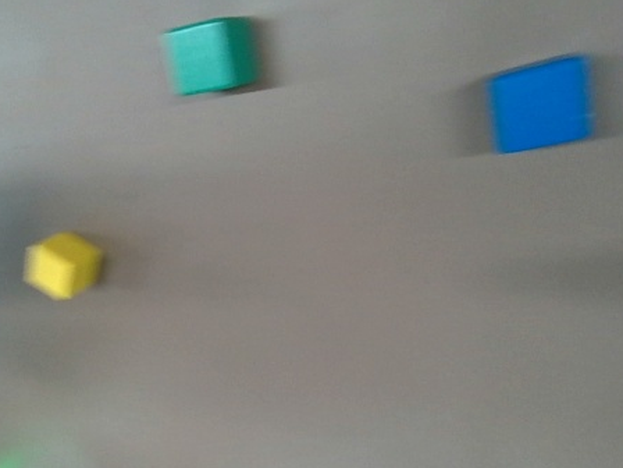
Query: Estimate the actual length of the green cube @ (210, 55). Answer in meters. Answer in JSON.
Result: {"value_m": 0.070}
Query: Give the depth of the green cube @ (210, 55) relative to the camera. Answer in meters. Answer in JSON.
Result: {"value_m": 0.408}
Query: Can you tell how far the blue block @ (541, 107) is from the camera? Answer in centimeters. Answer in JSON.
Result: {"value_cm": 33.6}
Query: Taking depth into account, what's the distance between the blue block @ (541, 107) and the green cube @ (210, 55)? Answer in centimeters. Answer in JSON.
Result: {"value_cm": 23.4}
